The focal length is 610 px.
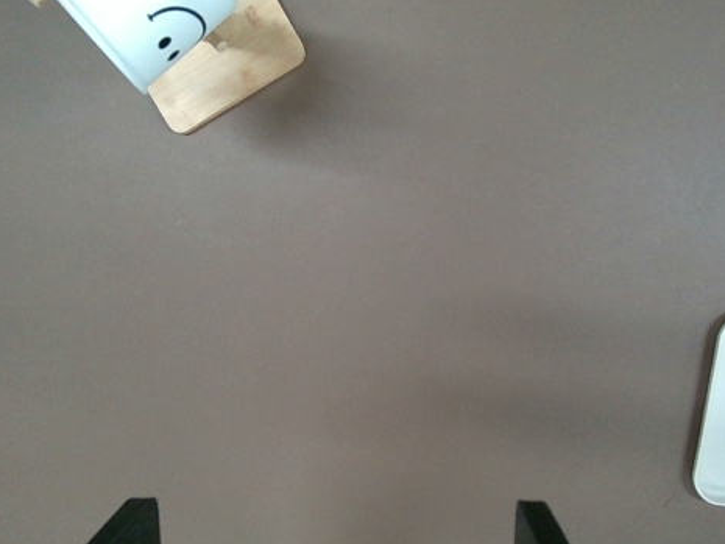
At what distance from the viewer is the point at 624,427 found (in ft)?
2.132

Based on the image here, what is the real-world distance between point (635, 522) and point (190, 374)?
0.527 meters

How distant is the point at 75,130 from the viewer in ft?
2.114

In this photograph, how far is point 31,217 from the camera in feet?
2.150

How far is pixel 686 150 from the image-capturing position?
0.619 metres

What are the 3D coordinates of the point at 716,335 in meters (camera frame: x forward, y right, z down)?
(0.636, 0.382, 0.069)

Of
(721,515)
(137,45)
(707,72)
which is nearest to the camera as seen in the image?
(137,45)

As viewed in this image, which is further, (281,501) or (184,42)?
(281,501)

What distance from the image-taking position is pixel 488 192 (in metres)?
0.632

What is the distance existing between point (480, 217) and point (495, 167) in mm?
53

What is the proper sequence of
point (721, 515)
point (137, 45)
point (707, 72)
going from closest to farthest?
point (137, 45), point (707, 72), point (721, 515)

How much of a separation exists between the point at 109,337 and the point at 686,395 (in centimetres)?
63.6

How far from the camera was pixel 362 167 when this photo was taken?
2.085 feet

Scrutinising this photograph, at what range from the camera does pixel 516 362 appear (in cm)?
64.8

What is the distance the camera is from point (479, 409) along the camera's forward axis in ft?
2.148

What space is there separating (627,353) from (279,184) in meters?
0.414

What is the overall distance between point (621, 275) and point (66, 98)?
611 mm

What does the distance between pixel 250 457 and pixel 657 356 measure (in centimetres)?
46.2

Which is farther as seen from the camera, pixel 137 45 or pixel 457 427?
pixel 457 427

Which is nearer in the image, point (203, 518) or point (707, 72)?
point (707, 72)

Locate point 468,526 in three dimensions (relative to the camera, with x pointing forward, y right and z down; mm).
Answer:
(668, 121, 289)

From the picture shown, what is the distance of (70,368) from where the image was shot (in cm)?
67.0

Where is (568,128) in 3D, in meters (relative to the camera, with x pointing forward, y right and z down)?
(0.622, 0.211, -0.147)
